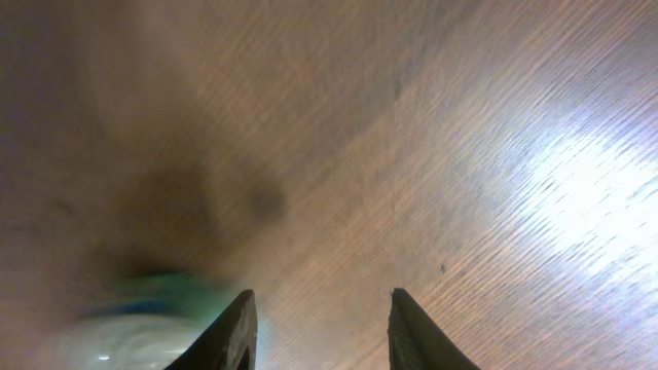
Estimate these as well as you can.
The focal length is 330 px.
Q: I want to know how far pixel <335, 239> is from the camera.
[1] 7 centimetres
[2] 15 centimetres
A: [2]
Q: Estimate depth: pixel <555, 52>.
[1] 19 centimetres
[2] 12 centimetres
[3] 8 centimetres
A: [2]
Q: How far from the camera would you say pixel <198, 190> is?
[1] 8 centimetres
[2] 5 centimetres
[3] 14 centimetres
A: [3]
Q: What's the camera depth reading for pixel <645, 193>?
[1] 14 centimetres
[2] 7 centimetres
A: [1]
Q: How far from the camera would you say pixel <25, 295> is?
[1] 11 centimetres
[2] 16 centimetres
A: [2]
